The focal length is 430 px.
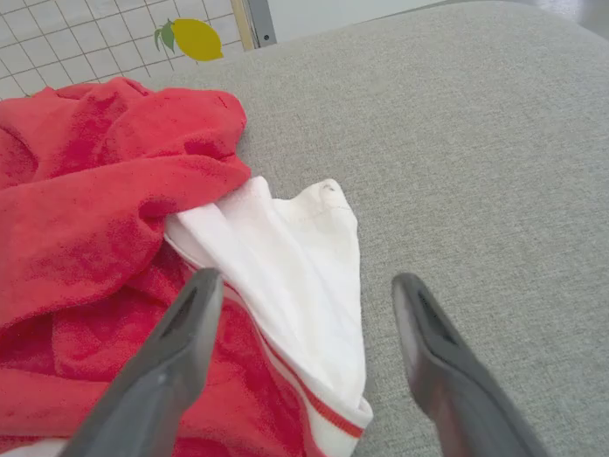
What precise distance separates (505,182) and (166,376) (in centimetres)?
20.2

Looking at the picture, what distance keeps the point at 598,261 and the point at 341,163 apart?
0.132 metres

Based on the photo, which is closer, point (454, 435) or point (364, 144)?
point (454, 435)

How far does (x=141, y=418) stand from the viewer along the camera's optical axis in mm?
67

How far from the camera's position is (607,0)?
1.125 meters

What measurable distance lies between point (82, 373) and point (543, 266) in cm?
19.6

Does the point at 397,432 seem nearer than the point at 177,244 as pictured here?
Yes

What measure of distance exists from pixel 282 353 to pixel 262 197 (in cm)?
8.9

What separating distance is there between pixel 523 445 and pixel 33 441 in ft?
0.547

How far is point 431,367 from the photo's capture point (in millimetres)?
80

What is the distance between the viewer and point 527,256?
0.191 metres

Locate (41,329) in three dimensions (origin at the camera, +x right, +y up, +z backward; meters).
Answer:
(-0.112, -0.043, -0.177)

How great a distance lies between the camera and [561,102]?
0.876 ft

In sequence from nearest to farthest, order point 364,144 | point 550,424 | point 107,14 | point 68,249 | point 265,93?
point 550,424 → point 68,249 → point 364,144 → point 265,93 → point 107,14

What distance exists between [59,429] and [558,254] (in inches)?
8.38

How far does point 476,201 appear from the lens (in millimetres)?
217

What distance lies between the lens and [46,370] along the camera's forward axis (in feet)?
0.556

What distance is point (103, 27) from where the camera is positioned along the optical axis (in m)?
0.788

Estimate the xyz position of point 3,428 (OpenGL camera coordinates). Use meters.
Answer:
(-0.108, -0.072, -0.146)

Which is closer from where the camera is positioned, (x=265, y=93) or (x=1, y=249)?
(x=1, y=249)

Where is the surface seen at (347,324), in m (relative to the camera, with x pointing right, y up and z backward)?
(0.017, -0.037, -0.166)

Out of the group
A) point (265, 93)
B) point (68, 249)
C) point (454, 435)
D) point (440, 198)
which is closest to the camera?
point (454, 435)

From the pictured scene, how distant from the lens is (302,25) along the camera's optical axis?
103.6cm
